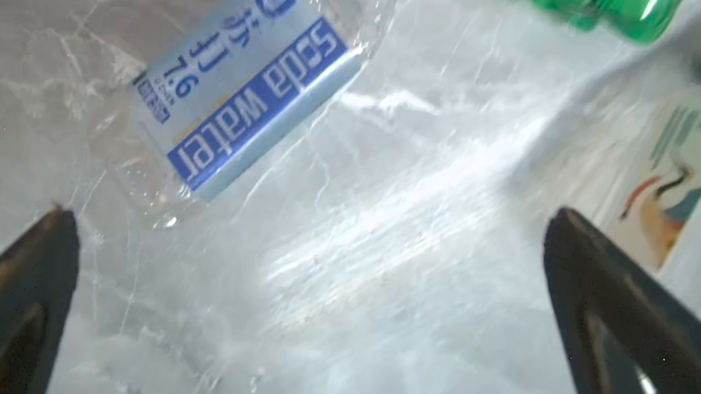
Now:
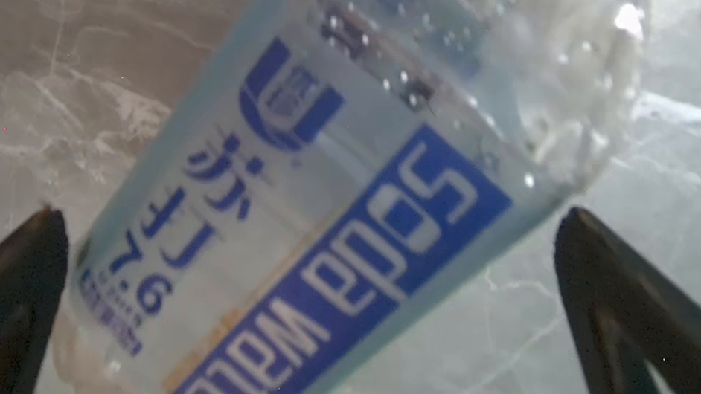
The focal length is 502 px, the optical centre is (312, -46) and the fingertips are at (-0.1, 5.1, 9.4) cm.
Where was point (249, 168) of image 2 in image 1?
[253, 24]
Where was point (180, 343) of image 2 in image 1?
[192, 113]
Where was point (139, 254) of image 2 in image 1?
[185, 65]
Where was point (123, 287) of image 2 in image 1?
[170, 83]
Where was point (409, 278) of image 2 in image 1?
[306, 79]
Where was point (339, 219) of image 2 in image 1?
[284, 50]
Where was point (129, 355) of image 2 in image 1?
[159, 123]
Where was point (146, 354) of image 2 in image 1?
[170, 121]
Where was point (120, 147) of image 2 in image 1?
[103, 91]
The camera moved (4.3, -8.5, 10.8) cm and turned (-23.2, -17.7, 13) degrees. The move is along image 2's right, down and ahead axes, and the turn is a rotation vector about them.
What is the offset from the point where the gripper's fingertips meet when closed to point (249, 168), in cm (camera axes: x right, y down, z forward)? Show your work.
Match in image 1: (253, 24)
Lens distortion: small
Corrected for the turn = (253, 24) rotated by (23.2, 17.7, -13) degrees = (405, -190)
Disparity in y = -190 - 168 = -358 px
Pixels from centre = -190 - (-46) = -144 px
Depth = (focal length * move down - pixels from centre * move ahead) / disparity = (502 * (-8.5) - (-144) * 10.8) / (-358) = (-4267 - (-1555.2)) / (-358) = -2711.8 / (-358) = 7.6 cm
Right of the camera ≈ -0.9 cm
Down from the camera ≈ 3.0 cm
Offset = (right, down, depth) - fingertips = (-0.9, 3.0, 7.6) - (-0.1, 5.1, 9.4) = (-0.8, -2.1, -1.8) cm
Is that point where the fingertips would close? no
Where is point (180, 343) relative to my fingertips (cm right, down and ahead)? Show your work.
Match in image 1: (192, 113)
Lens distortion: small
Corrected for the turn = (192, 113) rotated by (23.2, 17.7, -13) degrees = (366, -92)
Disparity in y = -92 - 343 = -435 px
Pixels from centre = -92 - (-46) = -46 px
Depth = (focal length * move down - pixels from centre * move ahead) / disparity = (502 * (-8.5) - (-46) * 10.8) / (-435) = (-4267 - (-496.8)) / (-435) = -3770.2 / (-435) = 8.7 cm
Right of the camera ≈ -2.3 cm
Down from the camera ≈ 6.3 cm
Offset = (right, down, depth) - fingertips = (-2.3, 6.3, 8.7) - (-0.1, 5.1, 9.4) = (-2.2, 1.2, -0.7) cm
Is that point where the fingertips would close? maybe
